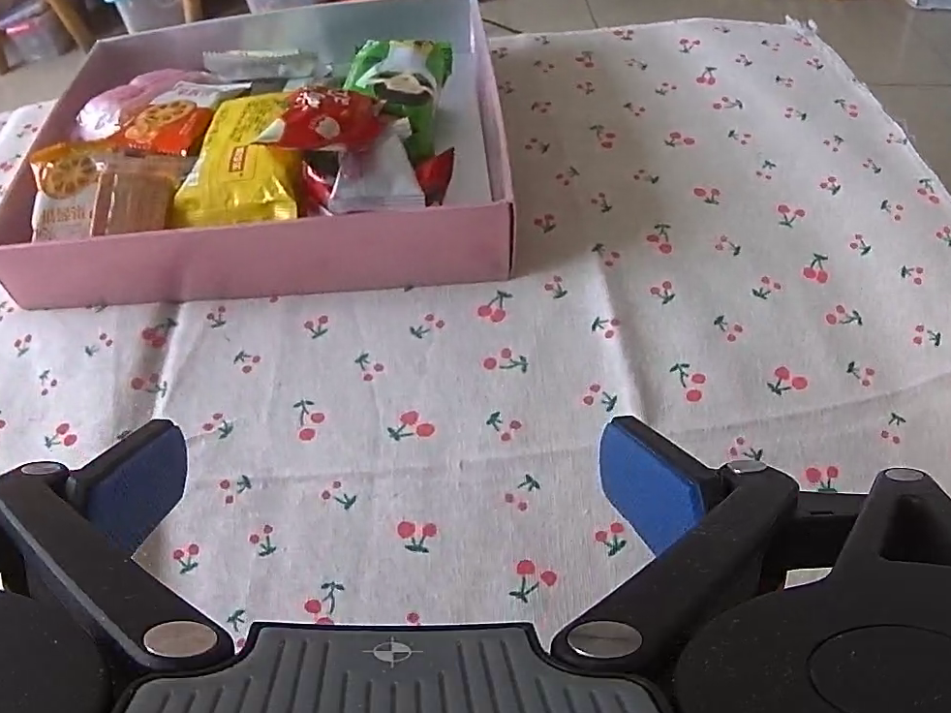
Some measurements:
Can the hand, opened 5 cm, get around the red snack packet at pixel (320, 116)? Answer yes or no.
Yes.
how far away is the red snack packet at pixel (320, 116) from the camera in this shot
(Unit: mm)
297 mm.
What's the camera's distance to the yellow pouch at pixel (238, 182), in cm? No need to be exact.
Maybe 31 cm.
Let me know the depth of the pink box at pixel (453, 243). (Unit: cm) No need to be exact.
I'd say 30 cm.
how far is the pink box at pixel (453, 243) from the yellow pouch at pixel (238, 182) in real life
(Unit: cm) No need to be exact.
~10 cm
